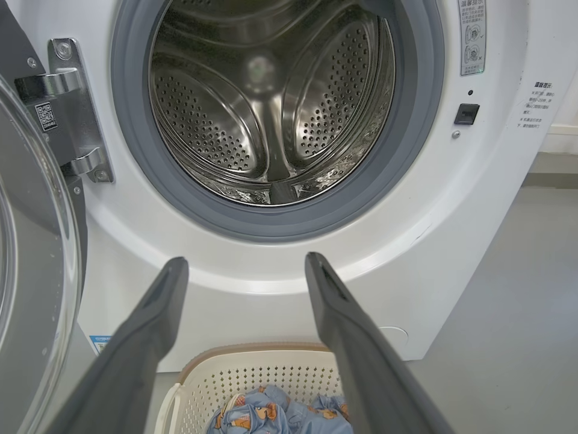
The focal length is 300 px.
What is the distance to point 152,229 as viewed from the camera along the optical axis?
33.8 cm

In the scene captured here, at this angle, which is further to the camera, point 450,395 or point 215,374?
point 450,395

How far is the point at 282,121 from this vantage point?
586mm

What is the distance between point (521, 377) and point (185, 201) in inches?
26.12

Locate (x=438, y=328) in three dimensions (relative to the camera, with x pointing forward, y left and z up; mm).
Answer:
(508, -239, -181)

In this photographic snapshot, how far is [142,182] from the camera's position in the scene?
30.3cm

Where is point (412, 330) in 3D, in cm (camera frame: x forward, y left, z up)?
(50.1, -19.7, -18.2)

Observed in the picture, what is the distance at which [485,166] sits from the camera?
0.34 metres

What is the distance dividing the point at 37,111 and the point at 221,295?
0.942 ft

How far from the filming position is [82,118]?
240 millimetres

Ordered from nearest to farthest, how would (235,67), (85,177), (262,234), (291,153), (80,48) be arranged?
(80,48) < (85,177) < (262,234) < (235,67) < (291,153)

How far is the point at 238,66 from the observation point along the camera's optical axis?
0.50m

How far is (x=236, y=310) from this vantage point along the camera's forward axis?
1.361 ft

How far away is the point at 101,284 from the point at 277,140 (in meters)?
0.41

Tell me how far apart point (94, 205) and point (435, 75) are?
37.2 cm

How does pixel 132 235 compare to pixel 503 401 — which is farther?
pixel 503 401

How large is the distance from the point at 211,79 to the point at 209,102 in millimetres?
42

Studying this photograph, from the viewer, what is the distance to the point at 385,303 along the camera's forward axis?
1.481ft

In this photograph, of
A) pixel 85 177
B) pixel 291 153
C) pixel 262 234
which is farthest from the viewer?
pixel 291 153

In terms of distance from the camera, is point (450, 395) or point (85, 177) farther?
point (450, 395)

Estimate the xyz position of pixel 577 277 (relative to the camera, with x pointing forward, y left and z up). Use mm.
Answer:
(825, -749, -157)

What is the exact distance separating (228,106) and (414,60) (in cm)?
34.9

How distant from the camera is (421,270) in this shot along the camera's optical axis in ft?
1.38
